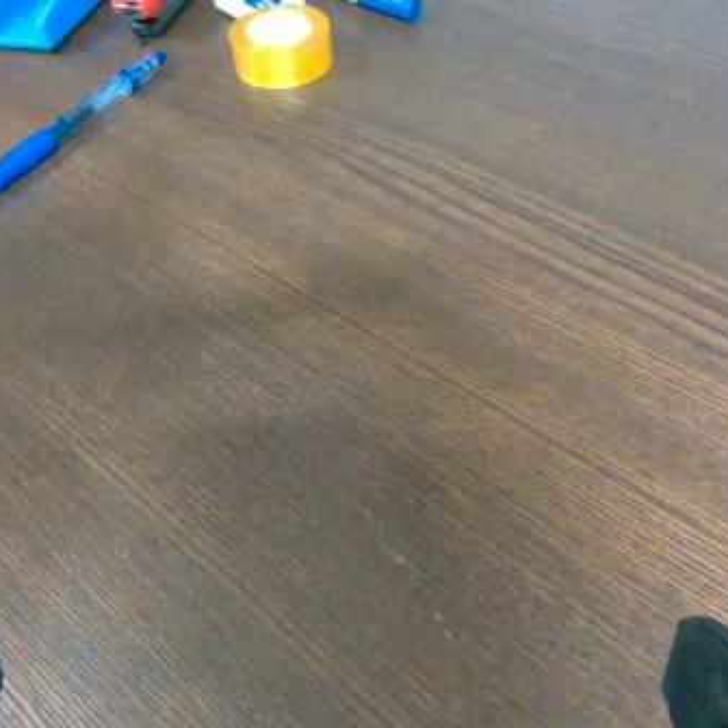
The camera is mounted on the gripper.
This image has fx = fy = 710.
Suppose the blue pen located at column 44, row 141 gets bumped rightward in the photo. Does that move it toward the centre?

yes

If the picture were reflected across its vertical centre line, is the yellow tape roll located at column 280, row 35 then to the right or left of the blue pen located at column 44, row 141?

left

